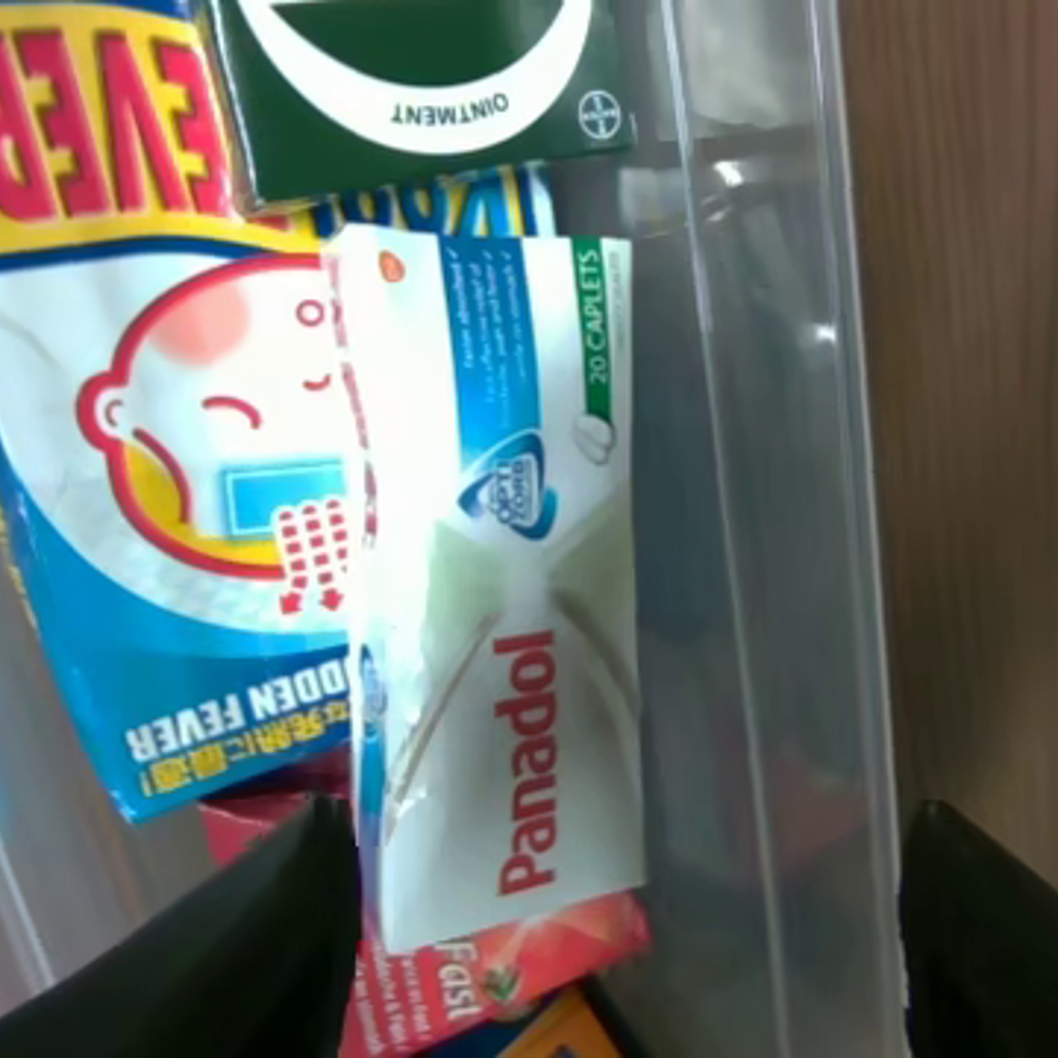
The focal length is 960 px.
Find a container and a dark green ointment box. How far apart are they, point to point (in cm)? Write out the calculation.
Container: at (771, 442), depth ≈ 26.0 cm
Dark green ointment box: at (436, 74), depth ≈ 14.4 cm
Gap across the image ≈ 8.2 cm
Depth gap = 26.0 - 14.4 = 11.6 cm
Total distance = √(gap across the image² + depth gap²) = √(8.2² + 11.6²) = 14.2 cm
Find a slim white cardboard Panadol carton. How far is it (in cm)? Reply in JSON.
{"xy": [495, 592], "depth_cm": 16.0}
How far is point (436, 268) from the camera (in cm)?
15.1
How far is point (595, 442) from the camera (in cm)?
16.7
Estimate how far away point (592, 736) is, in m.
0.18
